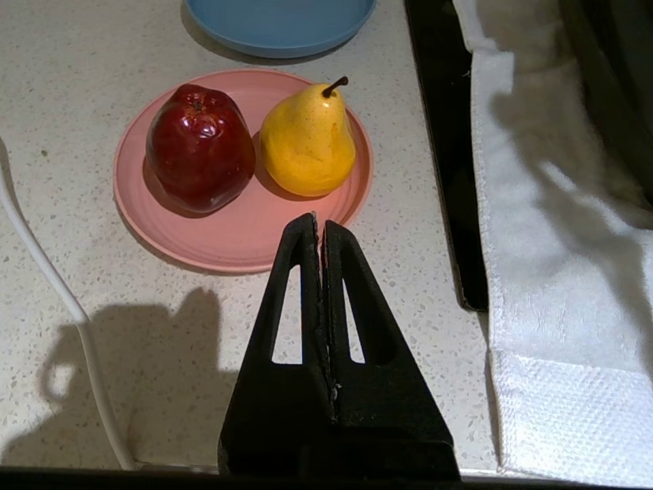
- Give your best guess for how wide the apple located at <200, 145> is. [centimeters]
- Approx. 7.2 cm
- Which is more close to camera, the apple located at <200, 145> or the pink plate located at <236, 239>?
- The apple
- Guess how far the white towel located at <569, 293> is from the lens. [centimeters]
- Approx. 29.8 cm
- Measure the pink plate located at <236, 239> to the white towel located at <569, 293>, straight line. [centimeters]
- Approx. 23.1 cm
